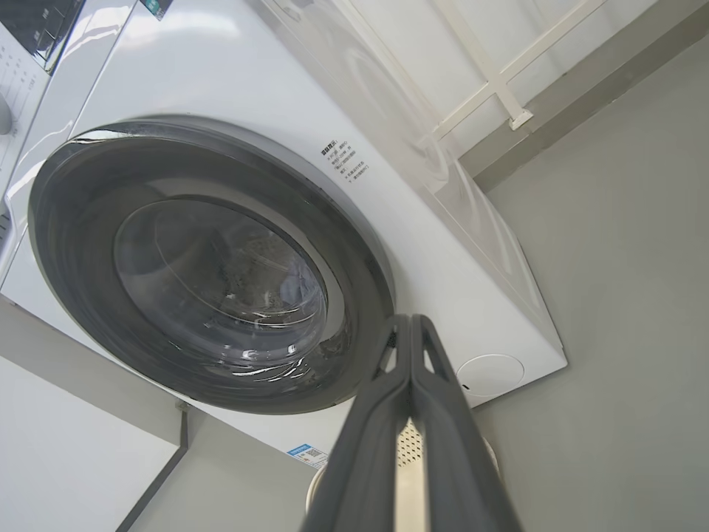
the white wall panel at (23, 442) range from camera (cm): 142.7
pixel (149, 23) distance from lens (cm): 34.0
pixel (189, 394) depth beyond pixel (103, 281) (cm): 9.3
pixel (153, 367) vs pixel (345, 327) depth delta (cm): 12.6
